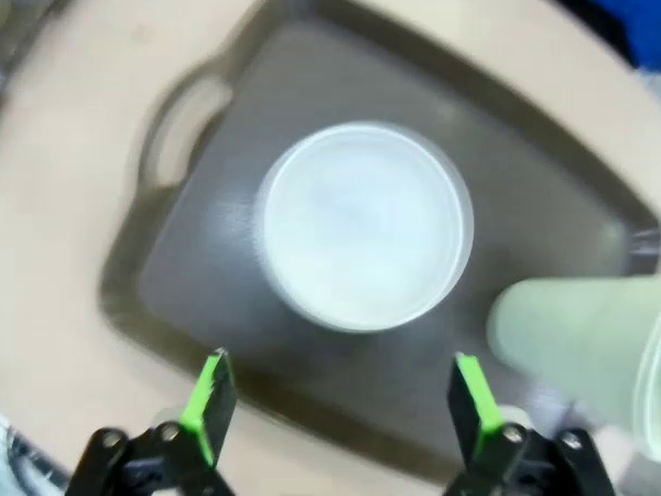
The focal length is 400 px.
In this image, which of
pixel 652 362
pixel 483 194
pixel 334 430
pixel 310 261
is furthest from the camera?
pixel 483 194

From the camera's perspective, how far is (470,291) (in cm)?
27.2

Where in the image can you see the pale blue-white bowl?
[364, 220]

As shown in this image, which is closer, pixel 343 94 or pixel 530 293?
pixel 530 293

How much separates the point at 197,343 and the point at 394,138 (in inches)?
7.15

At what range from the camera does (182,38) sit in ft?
0.858

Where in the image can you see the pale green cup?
(580, 342)

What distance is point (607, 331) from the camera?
14.6 cm

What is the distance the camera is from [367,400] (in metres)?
0.264

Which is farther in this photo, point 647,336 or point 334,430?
point 334,430

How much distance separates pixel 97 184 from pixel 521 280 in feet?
1.054

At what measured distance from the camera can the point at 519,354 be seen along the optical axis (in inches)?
9.24

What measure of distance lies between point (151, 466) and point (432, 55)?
0.947 ft

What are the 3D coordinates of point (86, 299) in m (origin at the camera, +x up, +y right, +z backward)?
(-0.036, -0.178, -0.253)

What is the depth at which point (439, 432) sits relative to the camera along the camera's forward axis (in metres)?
0.269

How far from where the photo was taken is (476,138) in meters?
0.277

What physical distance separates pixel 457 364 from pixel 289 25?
259mm

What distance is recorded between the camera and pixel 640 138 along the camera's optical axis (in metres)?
0.300

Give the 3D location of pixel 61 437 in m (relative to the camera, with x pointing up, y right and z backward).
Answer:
(-0.153, -0.222, -0.248)
